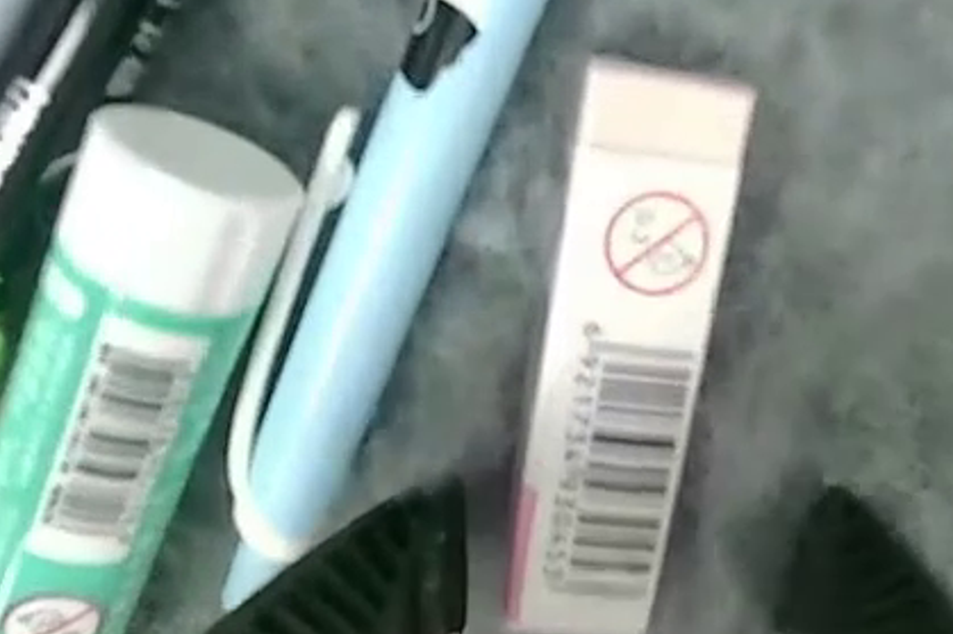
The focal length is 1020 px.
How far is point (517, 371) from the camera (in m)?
0.113
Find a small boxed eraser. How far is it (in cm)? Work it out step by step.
Position in the image: (624, 405)
Endpoints: (542, 342), (703, 371)
Size in pixels = √((703 - 542)² + (371 - 342)²) = 164 px
Actual size ≈ 1.7 cm
Distance = focal length × actual size / size in pixels = 1020 × 1.7 / 164 = 10.6 cm
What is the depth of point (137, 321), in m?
0.095
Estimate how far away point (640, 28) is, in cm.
10.1
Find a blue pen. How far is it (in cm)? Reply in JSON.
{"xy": [453, 123], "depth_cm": 9.6}
